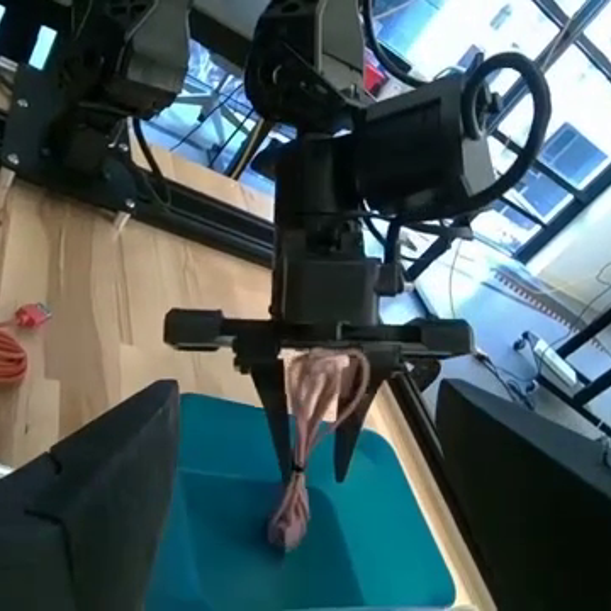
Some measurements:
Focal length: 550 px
[request] How far should I advance the hand so its fingertips are level with the bin at pixel x=382, y=543?
[reply] About 0.205 meters.
[request] Side of the bin at pixel x=382, y=543 with respect to the end effector: left or right?
[reply] Right.
[request] In the gripper's own coordinates, how far up or down is the bin at pixel x=382, y=543 from its approach axis?
[reply] Down 0.234 meters.
